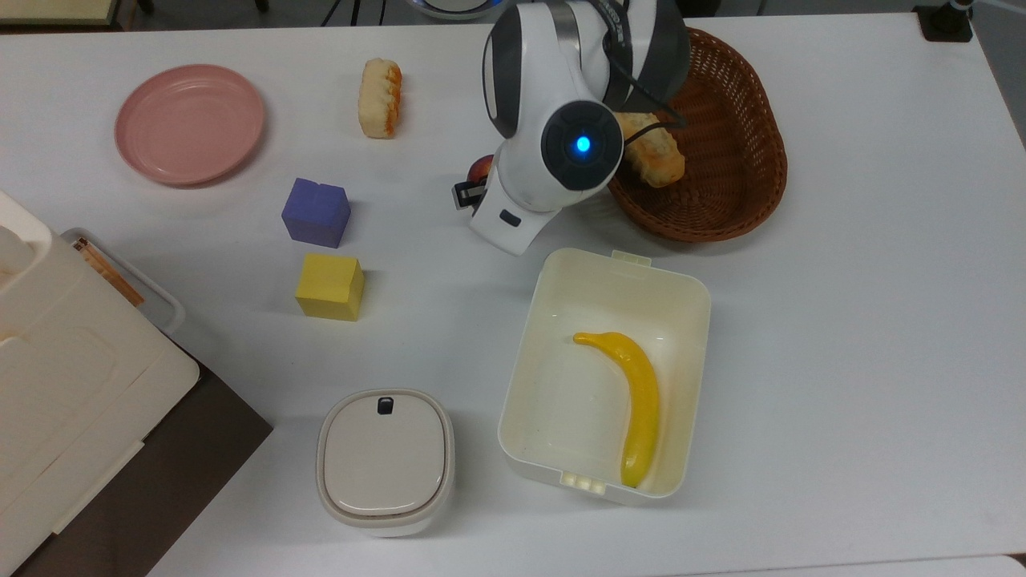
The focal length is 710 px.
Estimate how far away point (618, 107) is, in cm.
64.5
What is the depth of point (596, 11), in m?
0.606
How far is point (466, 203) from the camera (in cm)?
80.2
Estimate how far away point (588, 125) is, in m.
0.565
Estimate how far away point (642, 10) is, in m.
0.612
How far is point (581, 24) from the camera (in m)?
0.597
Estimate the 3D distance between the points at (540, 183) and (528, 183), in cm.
2.3
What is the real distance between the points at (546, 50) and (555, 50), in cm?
0.9
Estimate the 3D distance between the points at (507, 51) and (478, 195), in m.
0.281
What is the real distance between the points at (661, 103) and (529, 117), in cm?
13.6
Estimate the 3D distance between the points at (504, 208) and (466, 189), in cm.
11.3
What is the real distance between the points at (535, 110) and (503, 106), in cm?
4.4
